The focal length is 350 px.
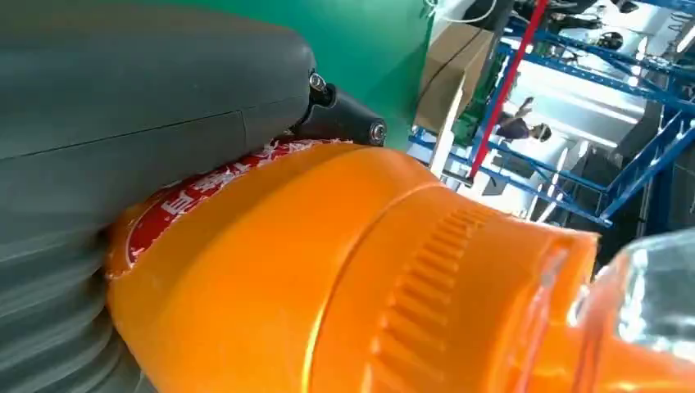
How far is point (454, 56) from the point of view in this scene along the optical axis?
2.538 ft

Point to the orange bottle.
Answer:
(329,271)
